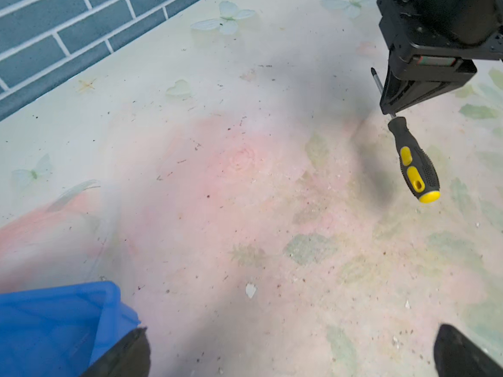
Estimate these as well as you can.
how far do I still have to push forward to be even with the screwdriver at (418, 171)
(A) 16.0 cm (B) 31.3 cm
A
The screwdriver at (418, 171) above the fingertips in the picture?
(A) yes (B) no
A
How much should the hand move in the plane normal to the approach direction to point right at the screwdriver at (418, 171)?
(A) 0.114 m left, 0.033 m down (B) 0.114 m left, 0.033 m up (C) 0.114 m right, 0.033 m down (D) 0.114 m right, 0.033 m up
C
